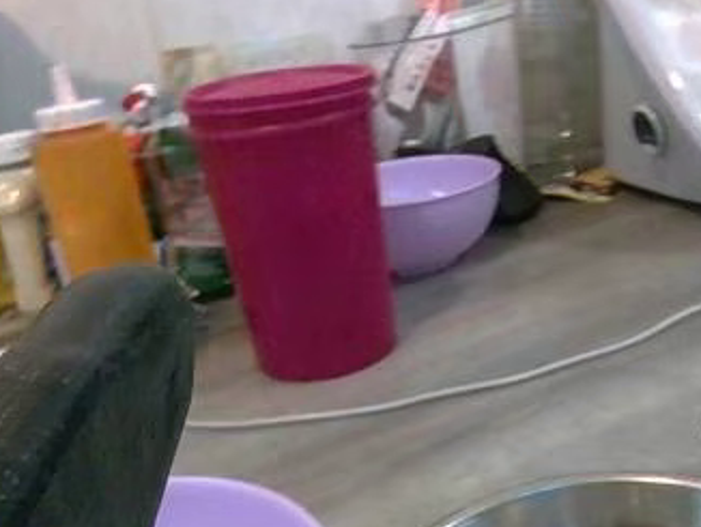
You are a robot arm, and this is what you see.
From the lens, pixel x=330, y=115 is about 44.3cm away.
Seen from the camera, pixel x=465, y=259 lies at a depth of 63.3cm.
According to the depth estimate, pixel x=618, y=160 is 71.7cm from the camera.
